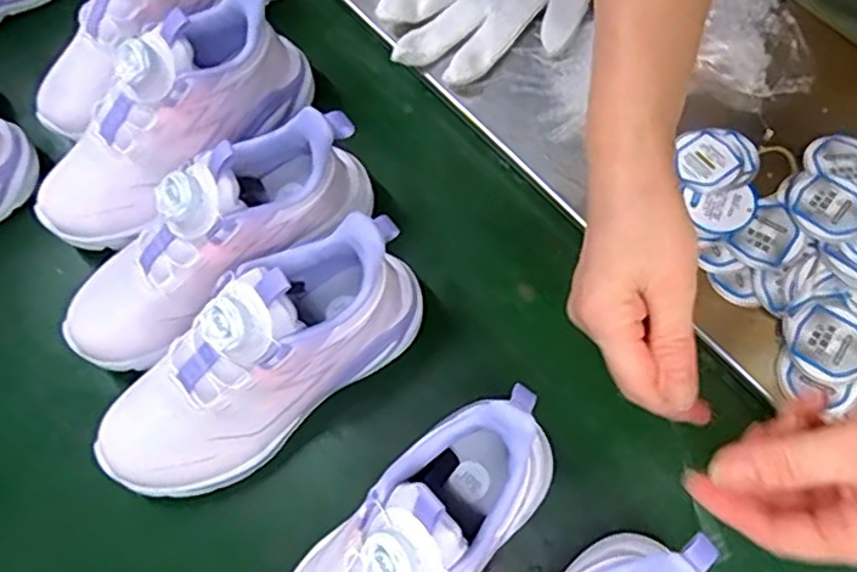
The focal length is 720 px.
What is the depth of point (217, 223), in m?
0.415
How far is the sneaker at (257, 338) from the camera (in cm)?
42.1
